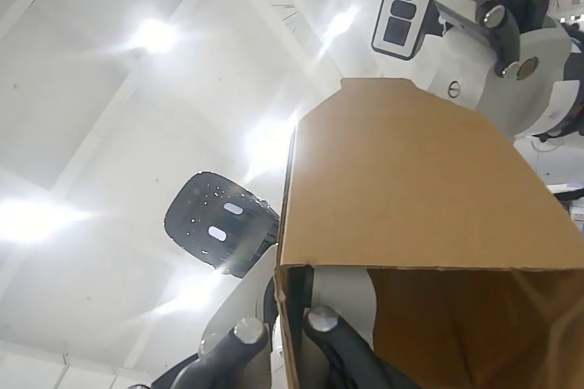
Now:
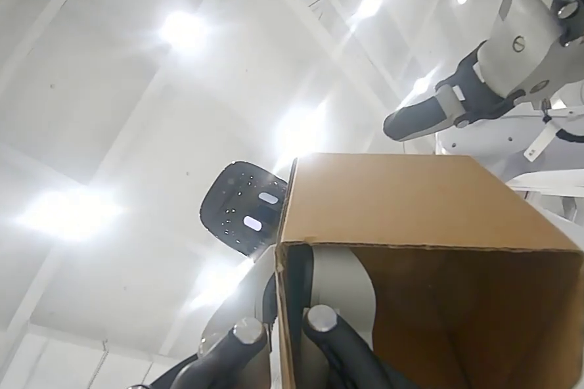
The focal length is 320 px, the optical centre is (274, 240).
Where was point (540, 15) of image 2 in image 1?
[473, 49]
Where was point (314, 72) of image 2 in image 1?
[286, 85]
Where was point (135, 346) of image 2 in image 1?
[99, 359]
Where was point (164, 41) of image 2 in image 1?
[135, 47]
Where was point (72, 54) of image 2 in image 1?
[38, 55]
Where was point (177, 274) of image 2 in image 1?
[145, 284]
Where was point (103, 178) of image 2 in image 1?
[68, 183]
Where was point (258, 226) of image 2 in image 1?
[223, 236]
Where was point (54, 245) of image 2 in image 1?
[12, 252]
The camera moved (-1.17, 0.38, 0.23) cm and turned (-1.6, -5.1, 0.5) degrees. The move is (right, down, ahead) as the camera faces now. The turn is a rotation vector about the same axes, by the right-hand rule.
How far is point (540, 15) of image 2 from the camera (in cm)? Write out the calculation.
In image 1: (473, 49)
Lens distortion: too large to triangulate
Depth by eye ≈ 15.0 cm
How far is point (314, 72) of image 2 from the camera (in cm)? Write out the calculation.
In image 1: (286, 85)
Lens distortion: small
Without the rotation = (286, 85) rotated by (1.6, 5.1, -0.5) degrees = (314, 72)
Shift in x = 314 − 314 = 0 px, too small to triangulate
Depth by eye ≈ 400.7 cm
